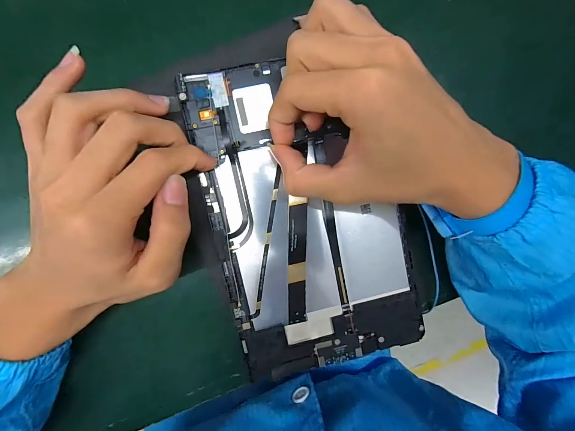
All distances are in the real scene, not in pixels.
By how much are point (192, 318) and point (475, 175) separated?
24.2 cm

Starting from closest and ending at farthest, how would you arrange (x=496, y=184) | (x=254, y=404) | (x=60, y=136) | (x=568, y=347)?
1. (x=60, y=136)
2. (x=496, y=184)
3. (x=568, y=347)
4. (x=254, y=404)

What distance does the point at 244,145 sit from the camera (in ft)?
0.697

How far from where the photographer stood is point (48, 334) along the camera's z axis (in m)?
0.185

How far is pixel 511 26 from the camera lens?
0.491 meters

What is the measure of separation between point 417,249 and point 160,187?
0.219 m

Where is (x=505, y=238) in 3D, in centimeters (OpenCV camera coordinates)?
(13.8, 1.4, 18.2)

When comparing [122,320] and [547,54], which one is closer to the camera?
[122,320]

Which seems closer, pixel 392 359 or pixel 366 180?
pixel 366 180

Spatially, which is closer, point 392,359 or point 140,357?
point 140,357

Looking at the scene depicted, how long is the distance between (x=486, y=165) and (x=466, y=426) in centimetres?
19.9

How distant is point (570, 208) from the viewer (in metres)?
0.176

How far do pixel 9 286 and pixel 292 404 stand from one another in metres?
0.260

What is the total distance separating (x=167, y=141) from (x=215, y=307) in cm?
15.3

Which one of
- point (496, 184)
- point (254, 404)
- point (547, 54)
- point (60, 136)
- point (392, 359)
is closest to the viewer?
point (60, 136)

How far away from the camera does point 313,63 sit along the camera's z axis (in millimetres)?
163

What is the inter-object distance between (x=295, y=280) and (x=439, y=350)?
1409mm

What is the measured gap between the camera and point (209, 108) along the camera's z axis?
207mm

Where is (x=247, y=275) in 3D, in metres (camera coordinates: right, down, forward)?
(-0.031, 0.047, 0.225)

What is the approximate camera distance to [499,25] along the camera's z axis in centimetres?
50.9

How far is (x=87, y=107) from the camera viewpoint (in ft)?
0.502

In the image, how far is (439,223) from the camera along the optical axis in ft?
0.676

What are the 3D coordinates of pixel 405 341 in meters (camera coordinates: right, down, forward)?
(0.099, 0.105, 0.242)
